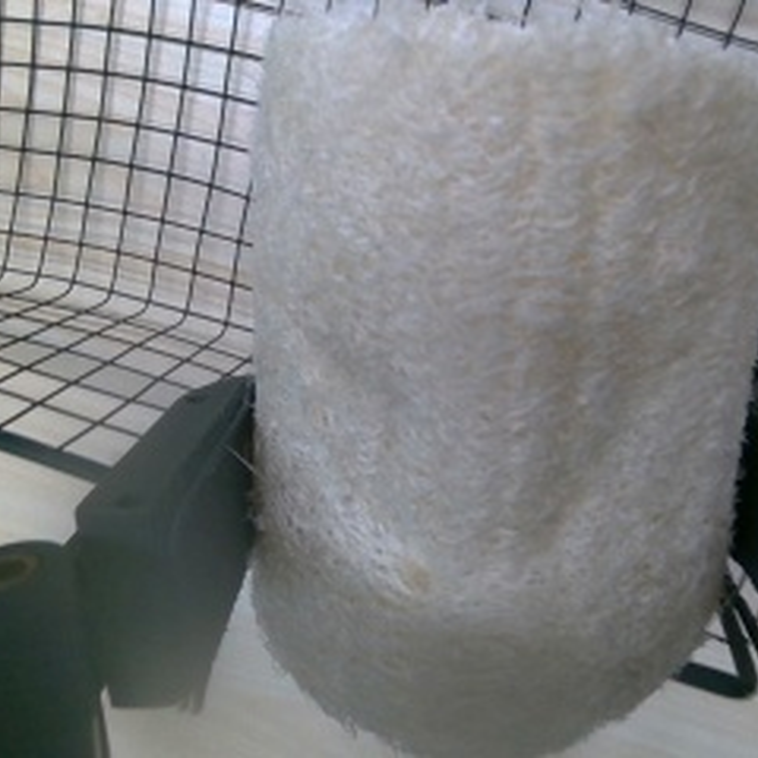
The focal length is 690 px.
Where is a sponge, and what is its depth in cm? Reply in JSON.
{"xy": [516, 175], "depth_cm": 5.9}
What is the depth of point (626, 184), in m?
0.060
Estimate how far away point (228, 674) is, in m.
0.246
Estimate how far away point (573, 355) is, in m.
0.065
